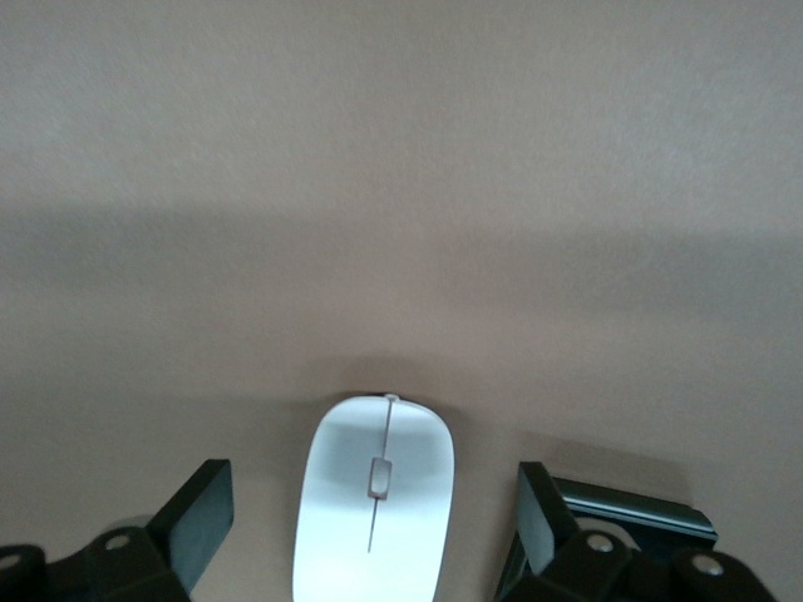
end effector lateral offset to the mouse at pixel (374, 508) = Left 1 mm.
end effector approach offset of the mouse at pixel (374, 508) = 13 mm.
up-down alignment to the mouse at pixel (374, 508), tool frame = Down 14 mm.
